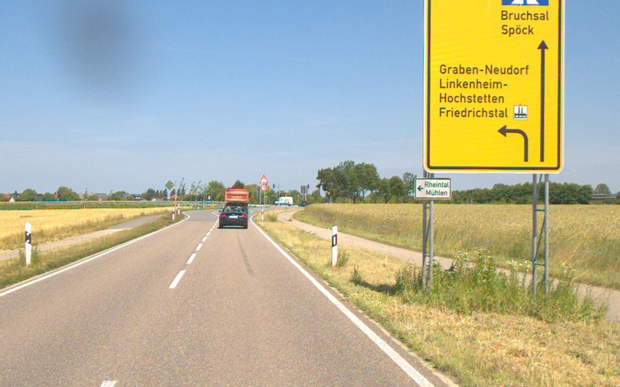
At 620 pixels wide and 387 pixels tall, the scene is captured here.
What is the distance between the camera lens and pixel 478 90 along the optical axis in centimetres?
1347

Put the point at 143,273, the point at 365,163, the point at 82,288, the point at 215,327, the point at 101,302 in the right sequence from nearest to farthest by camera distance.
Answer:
the point at 215,327 < the point at 101,302 < the point at 365,163 < the point at 82,288 < the point at 143,273

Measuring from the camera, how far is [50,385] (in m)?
6.80

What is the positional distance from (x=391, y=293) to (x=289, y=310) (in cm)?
290

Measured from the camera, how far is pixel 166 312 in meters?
11.7

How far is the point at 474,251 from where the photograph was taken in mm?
32551

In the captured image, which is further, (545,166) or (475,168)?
(475,168)

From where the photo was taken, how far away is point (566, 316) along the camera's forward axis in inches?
510

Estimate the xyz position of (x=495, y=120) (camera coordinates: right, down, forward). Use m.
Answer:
(2.98, -1.12, 13.52)

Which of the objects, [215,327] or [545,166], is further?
[545,166]

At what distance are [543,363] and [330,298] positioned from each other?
567cm

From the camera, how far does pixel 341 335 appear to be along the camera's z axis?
9.84m

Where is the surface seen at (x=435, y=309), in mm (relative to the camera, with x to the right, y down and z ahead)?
(1860, 1648, 12380)

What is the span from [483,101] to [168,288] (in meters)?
6.31

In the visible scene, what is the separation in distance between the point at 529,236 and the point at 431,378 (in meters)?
22.2

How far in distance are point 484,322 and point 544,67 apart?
178 inches

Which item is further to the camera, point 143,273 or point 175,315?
point 143,273

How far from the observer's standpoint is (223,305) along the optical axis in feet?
40.9

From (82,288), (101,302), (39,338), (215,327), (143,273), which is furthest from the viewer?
(143,273)

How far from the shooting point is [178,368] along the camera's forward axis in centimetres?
761

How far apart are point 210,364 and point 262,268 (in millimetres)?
11687

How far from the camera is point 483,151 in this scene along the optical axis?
44.2ft

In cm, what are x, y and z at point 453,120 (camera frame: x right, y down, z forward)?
(230, -112, 1344)
